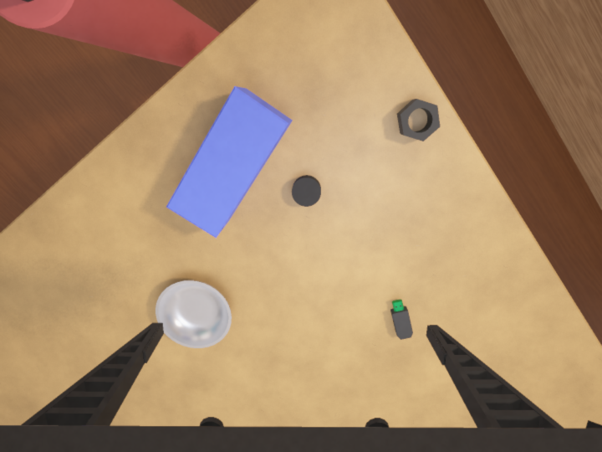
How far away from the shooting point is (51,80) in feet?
3.37

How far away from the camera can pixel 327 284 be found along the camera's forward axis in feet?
1.34

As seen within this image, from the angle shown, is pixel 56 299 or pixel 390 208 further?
pixel 56 299

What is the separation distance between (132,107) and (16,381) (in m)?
0.77

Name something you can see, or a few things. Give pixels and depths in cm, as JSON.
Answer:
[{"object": "bowl", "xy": [193, 314], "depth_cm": 42.1}, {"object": "cap", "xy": [306, 191], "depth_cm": 36.4}, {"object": "block", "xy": [228, 161], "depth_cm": 31.9}, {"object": "plug", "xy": [401, 320], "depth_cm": 40.4}, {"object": "nut", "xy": [431, 120], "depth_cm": 34.0}]

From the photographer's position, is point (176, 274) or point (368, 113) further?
point (176, 274)

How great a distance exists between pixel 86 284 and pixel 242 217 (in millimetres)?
192

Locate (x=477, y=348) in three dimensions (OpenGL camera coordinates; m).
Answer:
(0.194, -0.135, -0.423)

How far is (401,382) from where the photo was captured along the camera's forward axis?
1.446ft

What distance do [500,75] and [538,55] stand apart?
108mm

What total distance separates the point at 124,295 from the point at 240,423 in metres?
0.21

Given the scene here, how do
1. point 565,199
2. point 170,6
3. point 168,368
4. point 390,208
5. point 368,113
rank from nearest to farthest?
point 368,113 → point 390,208 → point 168,368 → point 170,6 → point 565,199

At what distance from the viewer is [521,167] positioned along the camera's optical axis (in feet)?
3.42

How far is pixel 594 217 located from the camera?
3.519 ft

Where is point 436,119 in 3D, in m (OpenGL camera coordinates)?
(0.118, 0.093, -0.335)

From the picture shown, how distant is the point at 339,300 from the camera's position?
413 millimetres

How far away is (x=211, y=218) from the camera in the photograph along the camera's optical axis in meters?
0.34

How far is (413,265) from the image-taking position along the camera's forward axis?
15.60 inches
